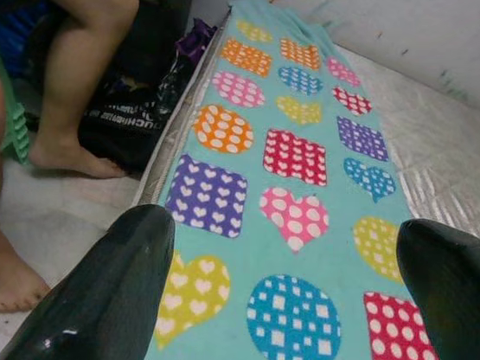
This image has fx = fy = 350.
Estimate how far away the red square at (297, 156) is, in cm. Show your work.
True size: about 12.7 cm
Edge pixels: (265, 148), (326, 165)
Size in pixels = sqrt((326 - 265)^2 + (165 - 148)^2) = 63 px
Distance from the camera = focal length * true size / size in pixels = 350 * 12.7 / 63 = 70.6 cm
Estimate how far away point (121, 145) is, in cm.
97.3
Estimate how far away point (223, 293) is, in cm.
43.4
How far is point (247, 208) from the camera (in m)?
0.548
